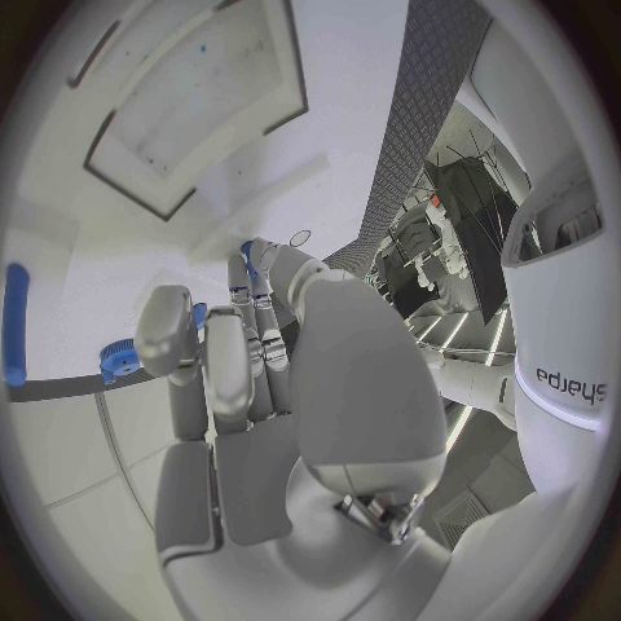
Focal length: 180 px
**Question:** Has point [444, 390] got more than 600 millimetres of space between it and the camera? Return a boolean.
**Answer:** False

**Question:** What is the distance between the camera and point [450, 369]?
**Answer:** 35.8 centimetres or so.

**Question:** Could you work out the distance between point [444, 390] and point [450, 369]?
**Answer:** Straight line: 5.0 centimetres.

